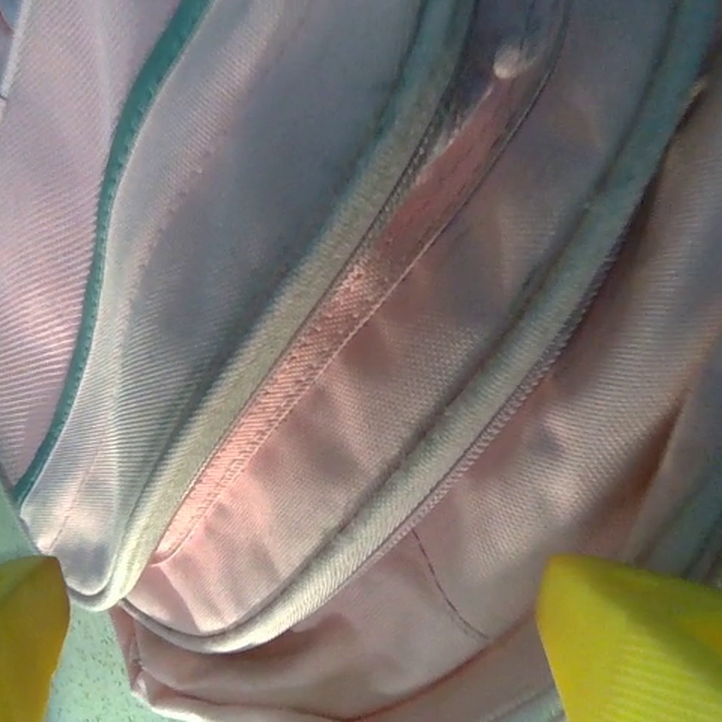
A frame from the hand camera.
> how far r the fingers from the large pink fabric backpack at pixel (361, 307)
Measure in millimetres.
49 millimetres
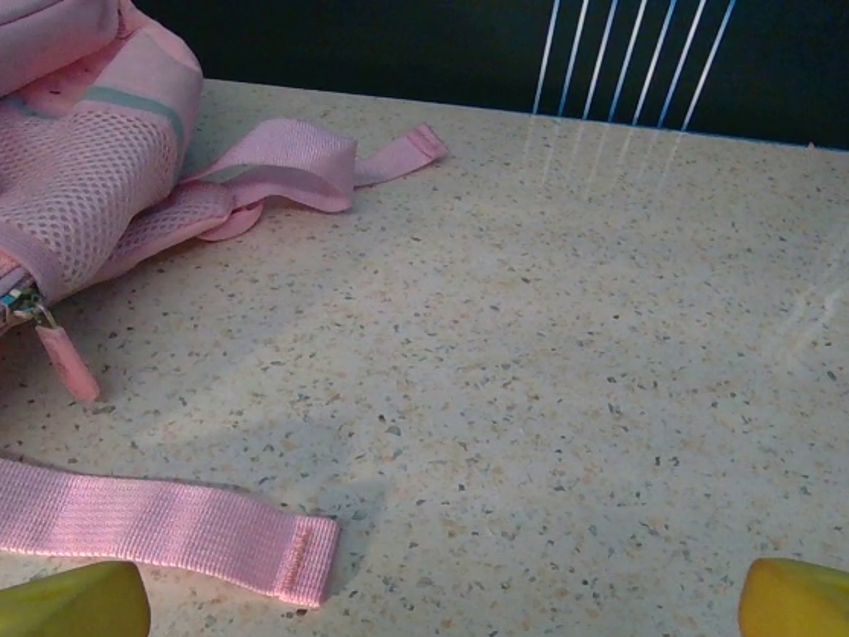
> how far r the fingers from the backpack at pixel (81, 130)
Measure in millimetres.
216 millimetres
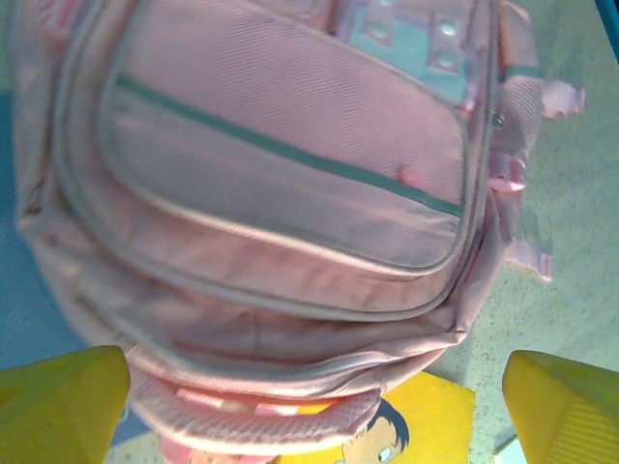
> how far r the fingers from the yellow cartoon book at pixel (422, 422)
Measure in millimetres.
221 millimetres
